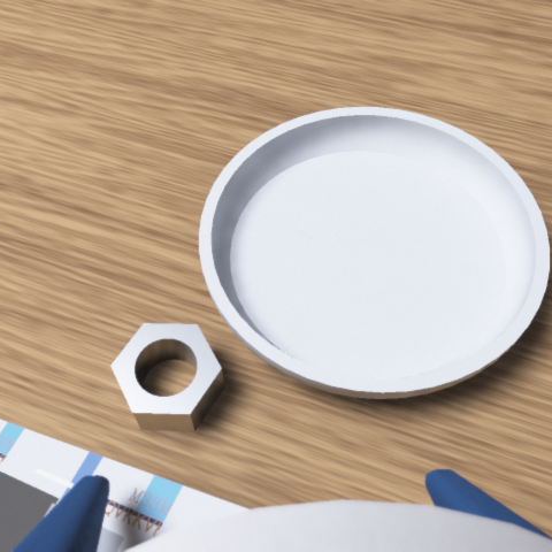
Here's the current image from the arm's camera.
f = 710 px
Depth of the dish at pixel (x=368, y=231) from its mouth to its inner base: 1.2 cm
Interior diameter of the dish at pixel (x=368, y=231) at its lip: 9.0 cm
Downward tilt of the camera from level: 59 deg
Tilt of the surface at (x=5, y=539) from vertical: 59 deg
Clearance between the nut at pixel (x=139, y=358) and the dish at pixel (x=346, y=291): 0.7 cm
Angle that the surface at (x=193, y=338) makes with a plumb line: 90 deg
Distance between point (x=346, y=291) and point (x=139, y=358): 6.3 cm
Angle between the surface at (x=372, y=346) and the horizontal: 0 deg
